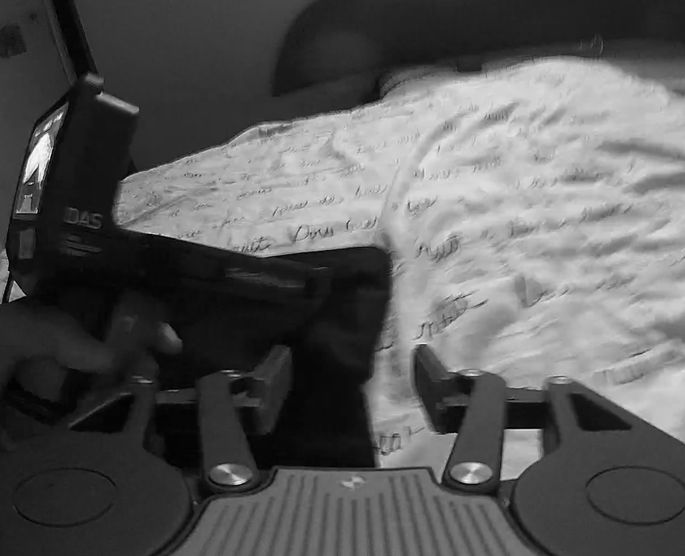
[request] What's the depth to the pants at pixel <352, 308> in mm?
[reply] 239
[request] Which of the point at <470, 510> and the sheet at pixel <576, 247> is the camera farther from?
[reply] sheet at pixel <576, 247>
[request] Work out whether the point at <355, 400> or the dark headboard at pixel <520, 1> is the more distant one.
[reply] dark headboard at pixel <520, 1>
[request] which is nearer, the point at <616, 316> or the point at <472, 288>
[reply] point at <616, 316>
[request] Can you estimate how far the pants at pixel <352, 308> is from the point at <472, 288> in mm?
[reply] 72
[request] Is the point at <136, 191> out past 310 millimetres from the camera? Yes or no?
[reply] yes
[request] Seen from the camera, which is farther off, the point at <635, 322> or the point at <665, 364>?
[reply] point at <635, 322>
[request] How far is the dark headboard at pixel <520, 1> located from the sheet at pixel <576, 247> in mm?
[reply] 1223
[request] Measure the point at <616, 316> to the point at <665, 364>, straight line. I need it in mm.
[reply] 42
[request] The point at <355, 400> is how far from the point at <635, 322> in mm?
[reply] 149
